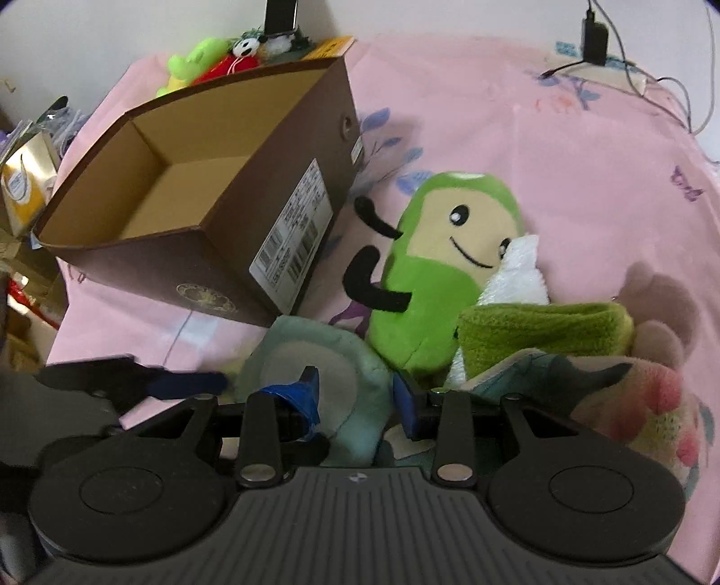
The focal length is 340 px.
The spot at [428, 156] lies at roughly 0.292 m from the camera.
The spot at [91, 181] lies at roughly 0.293 m from the camera.
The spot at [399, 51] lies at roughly 0.433 m from the camera.
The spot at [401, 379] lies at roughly 0.129 m from the camera.
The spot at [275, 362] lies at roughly 0.183 m from the camera.
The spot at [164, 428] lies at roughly 0.074 m from the camera.
